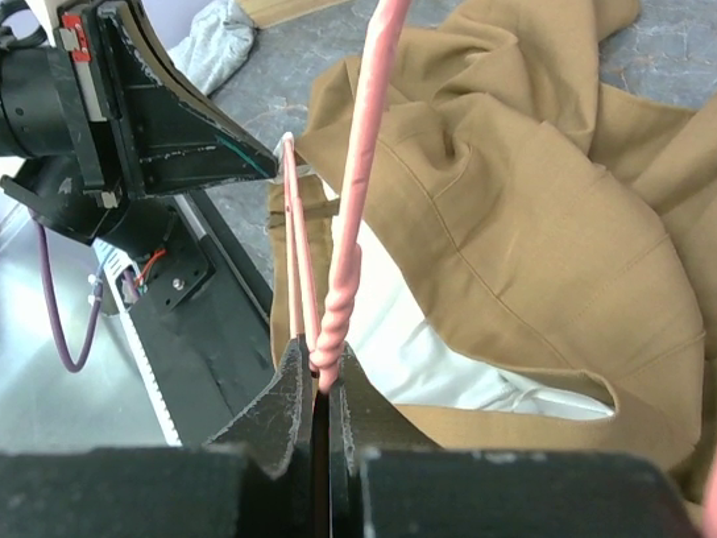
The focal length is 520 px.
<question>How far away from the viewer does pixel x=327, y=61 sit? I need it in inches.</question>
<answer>Around 20.7 inches.</answer>
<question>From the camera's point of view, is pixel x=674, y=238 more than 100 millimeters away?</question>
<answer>Yes.</answer>
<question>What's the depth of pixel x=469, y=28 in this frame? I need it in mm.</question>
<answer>Around 382 millimeters.</answer>
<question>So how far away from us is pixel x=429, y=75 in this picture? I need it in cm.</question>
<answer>Around 39.4 centimeters.</answer>
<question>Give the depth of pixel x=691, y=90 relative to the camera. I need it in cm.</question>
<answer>Around 33.9 centimeters.</answer>
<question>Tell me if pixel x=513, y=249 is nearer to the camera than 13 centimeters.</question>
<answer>No.</answer>
